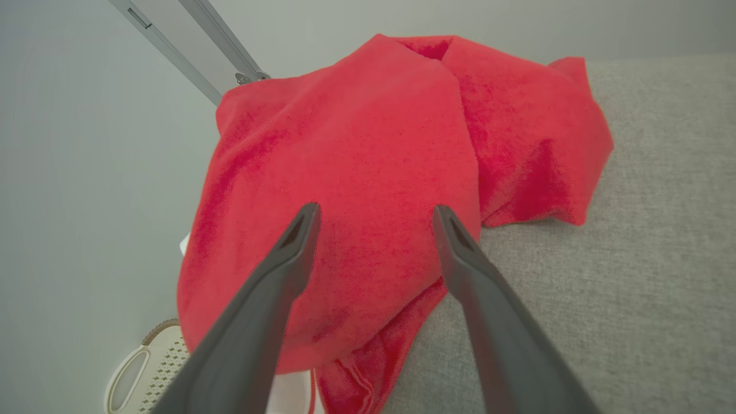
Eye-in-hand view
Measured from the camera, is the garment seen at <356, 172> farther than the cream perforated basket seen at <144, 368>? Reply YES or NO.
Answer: NO
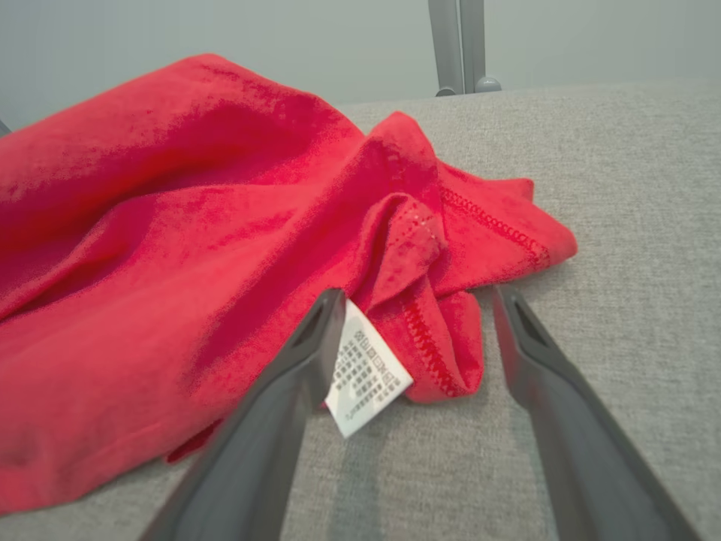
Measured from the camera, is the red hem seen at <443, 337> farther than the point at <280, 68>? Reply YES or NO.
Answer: NO
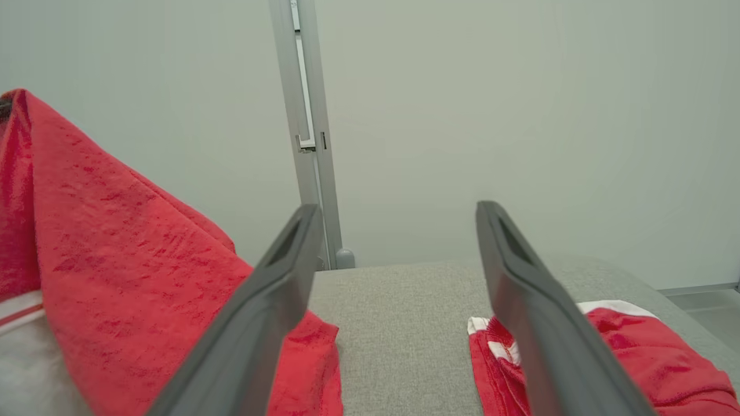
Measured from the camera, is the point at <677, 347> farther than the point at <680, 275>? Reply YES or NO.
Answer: NO
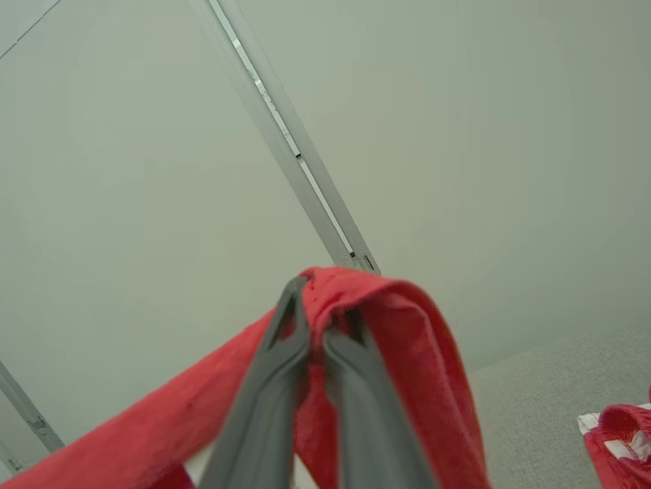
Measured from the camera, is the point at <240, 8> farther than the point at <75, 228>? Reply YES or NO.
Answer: NO
